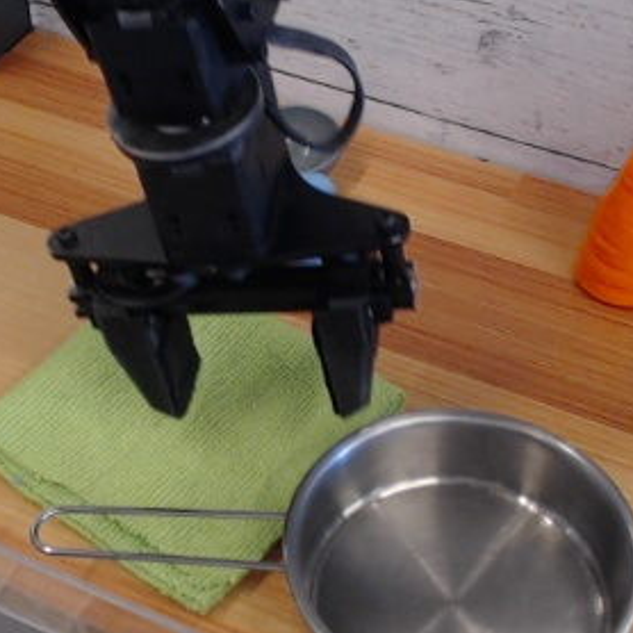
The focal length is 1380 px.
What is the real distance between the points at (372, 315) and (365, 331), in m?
0.006
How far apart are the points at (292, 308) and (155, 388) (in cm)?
5.2
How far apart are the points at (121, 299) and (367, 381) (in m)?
0.074
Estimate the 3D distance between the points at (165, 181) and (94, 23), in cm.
4.8
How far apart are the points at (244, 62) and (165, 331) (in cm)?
10.5
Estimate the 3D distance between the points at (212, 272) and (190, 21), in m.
0.079
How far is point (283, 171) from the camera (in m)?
0.394
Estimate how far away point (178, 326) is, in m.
0.426
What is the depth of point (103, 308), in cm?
39.3
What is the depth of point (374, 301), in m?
0.386
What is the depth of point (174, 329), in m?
0.421
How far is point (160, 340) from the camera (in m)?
0.409
